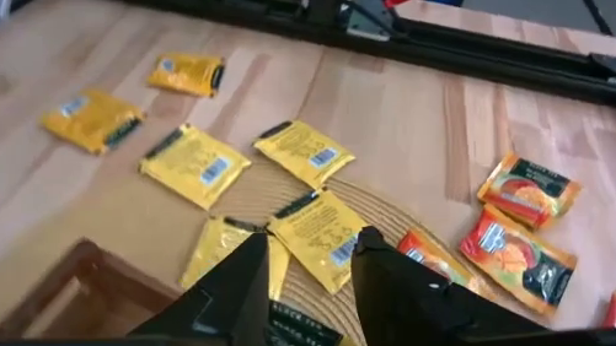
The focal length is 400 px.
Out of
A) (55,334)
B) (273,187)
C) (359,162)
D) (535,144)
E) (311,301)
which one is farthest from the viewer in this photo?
(535,144)

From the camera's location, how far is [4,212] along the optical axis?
279 millimetres

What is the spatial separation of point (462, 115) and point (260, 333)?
0.399 m

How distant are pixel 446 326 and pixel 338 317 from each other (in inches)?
8.30

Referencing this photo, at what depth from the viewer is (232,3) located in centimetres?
49.5

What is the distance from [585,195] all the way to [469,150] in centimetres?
10.5

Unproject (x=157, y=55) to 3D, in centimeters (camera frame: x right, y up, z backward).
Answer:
(-16.8, 13.2, -44.1)

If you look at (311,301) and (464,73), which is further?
(464,73)

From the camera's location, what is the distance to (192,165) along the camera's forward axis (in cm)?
32.3

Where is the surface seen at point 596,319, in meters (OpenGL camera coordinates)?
(0.200, -0.102, -0.286)

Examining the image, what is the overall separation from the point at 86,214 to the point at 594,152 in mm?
471

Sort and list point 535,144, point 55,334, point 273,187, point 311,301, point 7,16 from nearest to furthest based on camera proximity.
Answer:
point 55,334 → point 311,301 → point 273,187 → point 535,144 → point 7,16

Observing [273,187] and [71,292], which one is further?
[273,187]

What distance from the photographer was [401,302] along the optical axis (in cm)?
7.4

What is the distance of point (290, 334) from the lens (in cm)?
17.5

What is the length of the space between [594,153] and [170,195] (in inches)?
16.05

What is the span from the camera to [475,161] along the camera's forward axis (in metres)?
0.385

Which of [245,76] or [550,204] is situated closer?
[550,204]

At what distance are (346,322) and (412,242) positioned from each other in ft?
0.256

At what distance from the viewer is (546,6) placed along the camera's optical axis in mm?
2755

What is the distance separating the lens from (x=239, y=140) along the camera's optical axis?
0.363 meters

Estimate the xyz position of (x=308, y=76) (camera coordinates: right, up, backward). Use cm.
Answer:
(-0.1, 10.6, -44.8)

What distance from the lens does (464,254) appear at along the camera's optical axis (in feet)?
1.009
